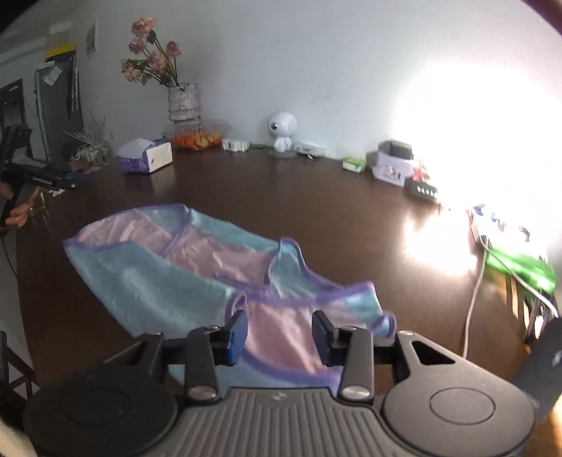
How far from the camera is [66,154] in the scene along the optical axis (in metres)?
2.126

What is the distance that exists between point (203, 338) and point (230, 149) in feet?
2.609

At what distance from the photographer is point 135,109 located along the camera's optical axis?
4.374ft

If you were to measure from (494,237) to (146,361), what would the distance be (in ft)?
1.624

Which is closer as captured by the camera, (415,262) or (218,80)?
(415,262)

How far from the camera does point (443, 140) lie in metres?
0.502

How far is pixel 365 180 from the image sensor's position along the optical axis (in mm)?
575

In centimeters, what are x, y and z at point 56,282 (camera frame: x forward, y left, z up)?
(29.0, 34.1, -4.2)

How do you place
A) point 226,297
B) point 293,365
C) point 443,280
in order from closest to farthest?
point 293,365, point 226,297, point 443,280

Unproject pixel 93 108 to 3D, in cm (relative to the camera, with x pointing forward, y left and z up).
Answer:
(181.4, 185.9, 146.5)

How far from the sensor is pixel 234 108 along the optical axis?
84.2 cm

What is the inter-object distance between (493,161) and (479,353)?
494 millimetres

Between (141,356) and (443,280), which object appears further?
(443,280)

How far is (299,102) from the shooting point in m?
0.691

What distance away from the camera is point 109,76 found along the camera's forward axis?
1385 millimetres

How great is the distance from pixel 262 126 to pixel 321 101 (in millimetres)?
243

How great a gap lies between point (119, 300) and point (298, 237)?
0.256 meters

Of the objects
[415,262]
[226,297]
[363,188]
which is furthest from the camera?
[363,188]

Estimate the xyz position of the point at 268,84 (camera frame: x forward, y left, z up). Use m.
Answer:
(0.715, 0.038, 0.545)

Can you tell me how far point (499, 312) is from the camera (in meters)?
0.246

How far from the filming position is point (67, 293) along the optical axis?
0.273 metres

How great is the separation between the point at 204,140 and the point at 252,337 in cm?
78.1

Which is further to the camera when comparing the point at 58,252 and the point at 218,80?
the point at 218,80
